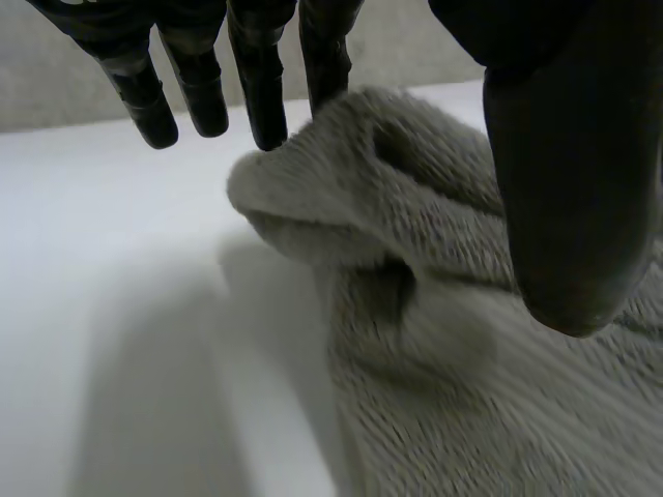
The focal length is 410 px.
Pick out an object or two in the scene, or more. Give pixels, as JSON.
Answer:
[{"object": "towel", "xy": [414, 312]}]

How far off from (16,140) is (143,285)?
38.0cm

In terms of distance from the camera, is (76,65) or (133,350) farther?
(76,65)

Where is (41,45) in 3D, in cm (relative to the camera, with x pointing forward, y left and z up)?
(50.7, 36.6, 26.1)

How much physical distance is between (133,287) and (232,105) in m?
0.430

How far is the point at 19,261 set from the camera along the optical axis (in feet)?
1.041

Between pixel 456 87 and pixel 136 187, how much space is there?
0.628 meters

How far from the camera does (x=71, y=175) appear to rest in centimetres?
43.8

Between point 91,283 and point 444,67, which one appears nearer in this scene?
point 91,283

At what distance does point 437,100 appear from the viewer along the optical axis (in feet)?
2.316

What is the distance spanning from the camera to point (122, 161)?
0.470 meters

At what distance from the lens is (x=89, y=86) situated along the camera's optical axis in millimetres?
549

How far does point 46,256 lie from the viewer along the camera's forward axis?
32.4 cm

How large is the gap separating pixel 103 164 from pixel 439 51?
62.1 centimetres

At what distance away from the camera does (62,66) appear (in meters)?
0.526

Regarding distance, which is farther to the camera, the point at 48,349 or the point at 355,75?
the point at 355,75

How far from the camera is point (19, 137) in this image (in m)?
0.521

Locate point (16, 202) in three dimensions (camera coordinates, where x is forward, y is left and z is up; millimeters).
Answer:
(390, 306, 48)
